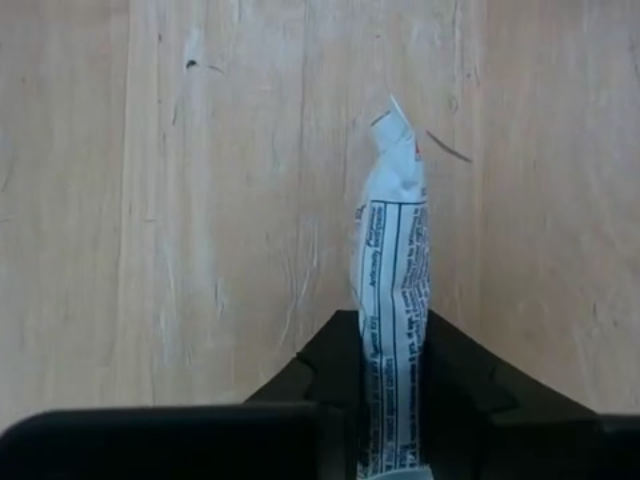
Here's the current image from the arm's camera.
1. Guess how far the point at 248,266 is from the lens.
0.110 m
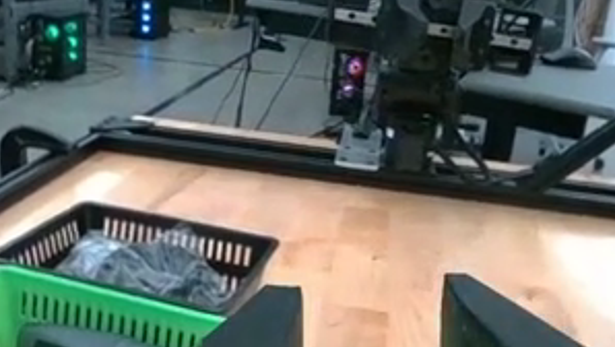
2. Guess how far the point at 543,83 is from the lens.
1.193 m
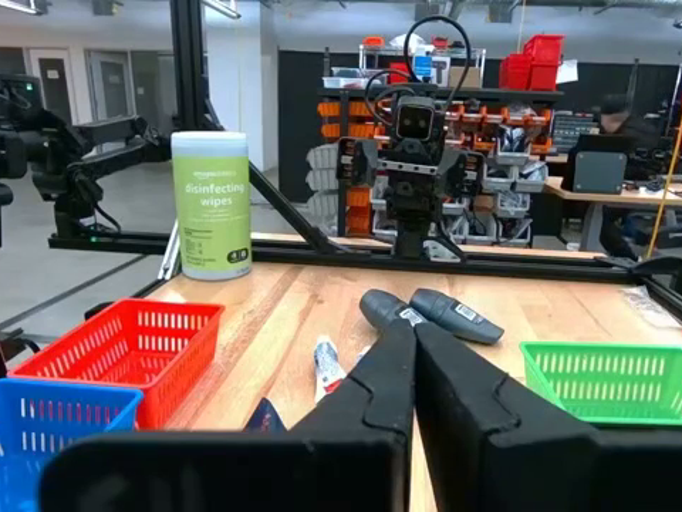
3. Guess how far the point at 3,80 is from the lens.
0.634 m
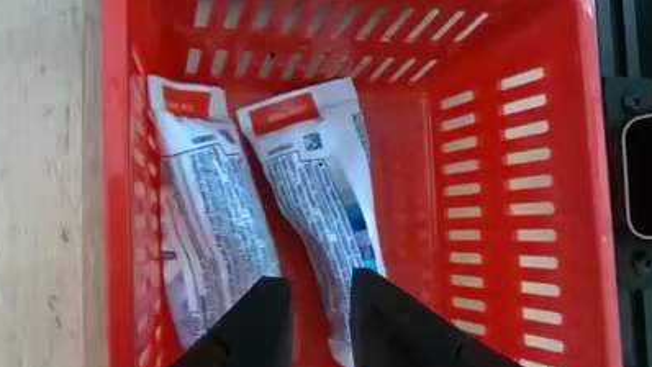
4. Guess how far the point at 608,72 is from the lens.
0.207 m
